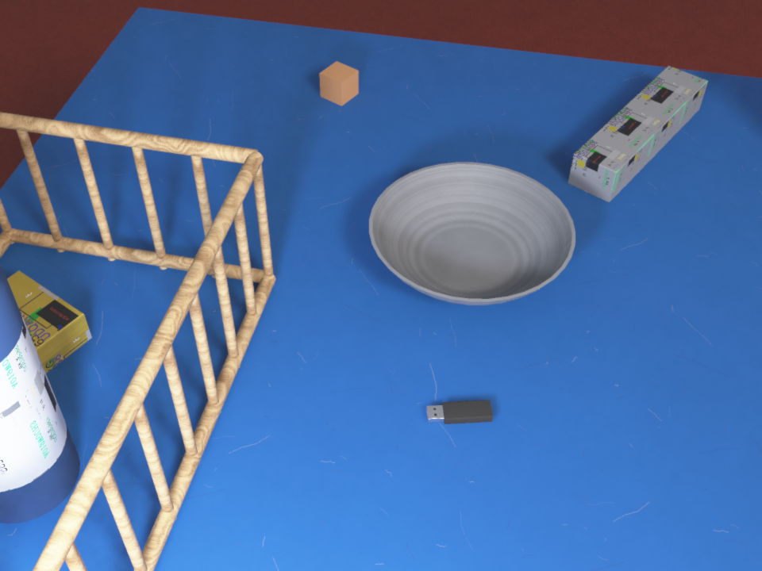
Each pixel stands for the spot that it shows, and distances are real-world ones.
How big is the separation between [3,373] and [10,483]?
9.7cm

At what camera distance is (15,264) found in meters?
0.789

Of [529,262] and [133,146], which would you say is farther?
[529,262]

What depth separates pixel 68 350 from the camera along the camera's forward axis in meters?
0.715

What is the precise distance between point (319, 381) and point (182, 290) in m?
0.166

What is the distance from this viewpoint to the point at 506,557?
23.76 inches

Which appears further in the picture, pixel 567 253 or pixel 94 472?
pixel 567 253

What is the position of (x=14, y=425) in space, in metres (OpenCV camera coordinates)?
(-0.222, 0.085, 0.555)

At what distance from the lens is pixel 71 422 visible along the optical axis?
675 millimetres

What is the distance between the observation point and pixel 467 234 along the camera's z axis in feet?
2.674

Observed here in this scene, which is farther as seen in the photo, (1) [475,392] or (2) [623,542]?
(1) [475,392]

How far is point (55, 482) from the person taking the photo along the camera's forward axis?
613 mm

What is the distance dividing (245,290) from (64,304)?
14.3 centimetres

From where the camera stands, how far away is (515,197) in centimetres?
82.2

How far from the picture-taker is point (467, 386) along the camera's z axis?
70.2 cm

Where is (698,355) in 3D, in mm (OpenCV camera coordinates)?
(252, 56, 725)

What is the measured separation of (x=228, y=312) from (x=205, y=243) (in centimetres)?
7.6
